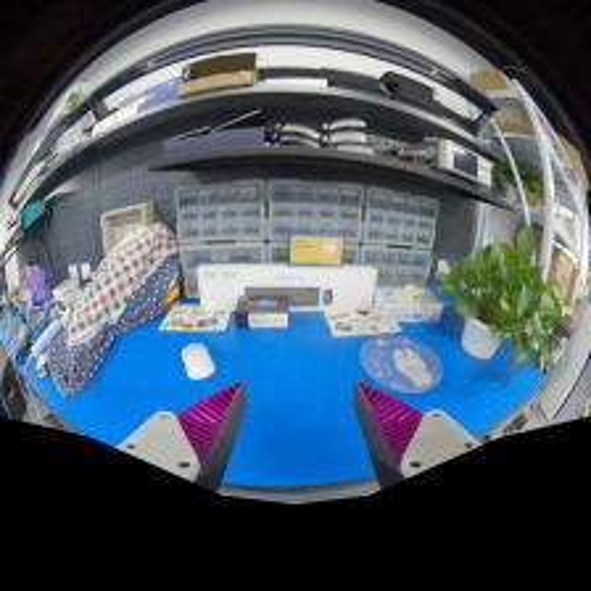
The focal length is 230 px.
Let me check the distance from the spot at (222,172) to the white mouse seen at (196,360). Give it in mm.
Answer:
634 millimetres.
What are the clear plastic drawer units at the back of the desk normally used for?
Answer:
storing small parts
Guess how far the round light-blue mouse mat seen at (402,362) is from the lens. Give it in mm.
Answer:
480 millimetres.
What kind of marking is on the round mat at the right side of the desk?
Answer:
a pale cartoon-like picture
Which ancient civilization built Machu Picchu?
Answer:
the Inca
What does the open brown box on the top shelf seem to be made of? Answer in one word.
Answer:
cardboard
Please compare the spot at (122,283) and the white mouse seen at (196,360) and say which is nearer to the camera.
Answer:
The white mouse seen at (196,360).
